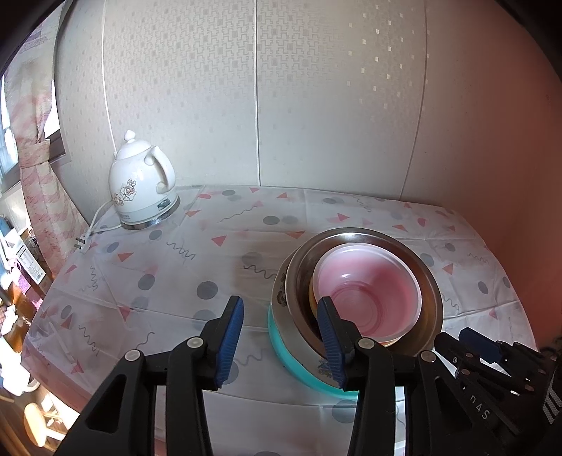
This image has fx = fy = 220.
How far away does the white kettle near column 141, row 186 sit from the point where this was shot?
339 mm.
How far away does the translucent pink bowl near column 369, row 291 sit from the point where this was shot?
243 mm.
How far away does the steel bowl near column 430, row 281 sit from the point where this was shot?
206 mm.
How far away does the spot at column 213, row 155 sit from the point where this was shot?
464 mm.
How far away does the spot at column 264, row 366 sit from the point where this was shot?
208 mm.
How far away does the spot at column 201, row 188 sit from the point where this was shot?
501 mm.
